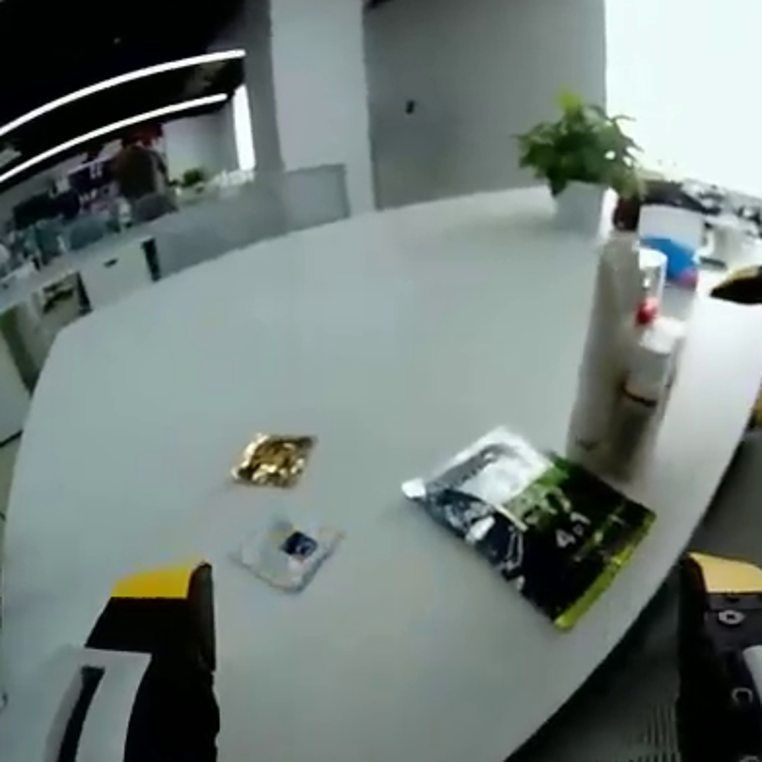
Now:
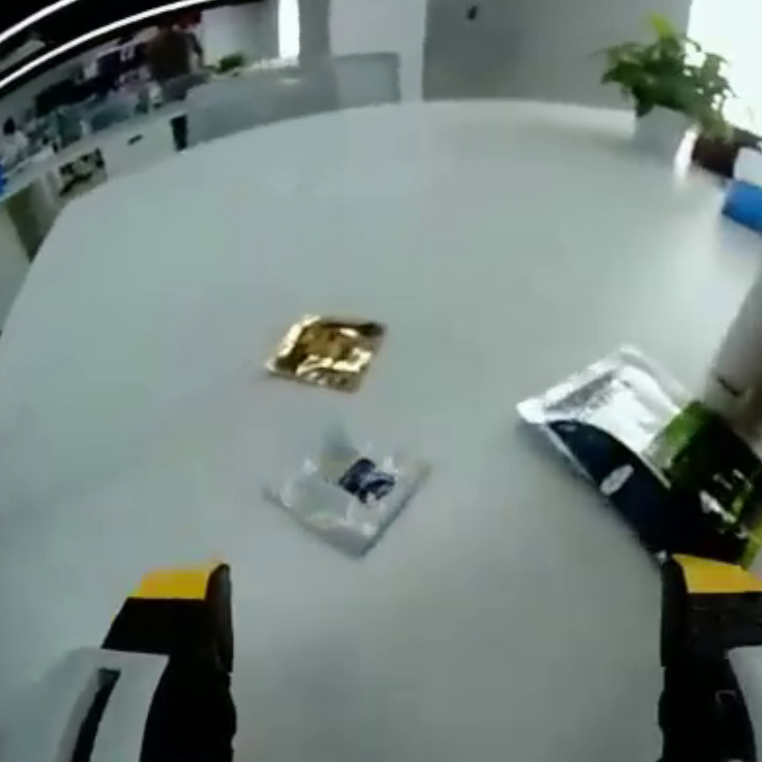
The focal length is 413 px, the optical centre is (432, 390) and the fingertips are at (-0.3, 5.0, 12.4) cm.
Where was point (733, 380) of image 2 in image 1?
[583, 435]
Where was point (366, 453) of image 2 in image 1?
[299, 528]
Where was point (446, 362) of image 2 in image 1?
[358, 459]
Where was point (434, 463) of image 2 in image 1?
[345, 532]
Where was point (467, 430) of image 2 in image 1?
[370, 507]
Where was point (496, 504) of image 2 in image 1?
[388, 556]
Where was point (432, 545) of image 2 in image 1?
[344, 591]
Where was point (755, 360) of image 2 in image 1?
[596, 416]
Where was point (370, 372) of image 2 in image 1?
[304, 473]
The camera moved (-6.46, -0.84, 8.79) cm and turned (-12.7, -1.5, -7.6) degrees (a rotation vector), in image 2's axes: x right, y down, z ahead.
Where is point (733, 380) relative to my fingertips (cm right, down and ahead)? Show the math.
Match in image 1: (583, 435)
Lens distortion: too large to triangulate
Estimated depth ~ 20.0 cm
Right of the camera ~ 18.1 cm
Down from the camera ~ -0.6 cm
From the fingertips = (right, down, depth) - fingertips = (18.1, -0.6, 20.0) - (-0.3, 5.0, 12.4) = (18.4, -5.6, 7.6) cm
Is that point where the fingertips would close? no
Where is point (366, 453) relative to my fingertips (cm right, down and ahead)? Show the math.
Match in image 1: (299, 528)
Lens distortion: too large to triangulate
Estimated depth ~ 20.9 cm
Right of the camera = (x - centre x) * depth / focal length = (366 - 432) * 20.9 / 413 = -3.3 cm
Down from the camera = (y - centre y) * depth / focal length = (453 - 390) * 20.9 / 413 = 3.2 cm
From the fingertips = (right, down, depth) - fingertips = (-3.3, 3.2, 20.9) - (-0.3, 5.0, 12.4) = (-3.0, -1.8, 8.5) cm
Is that point where the fingertips would close? no
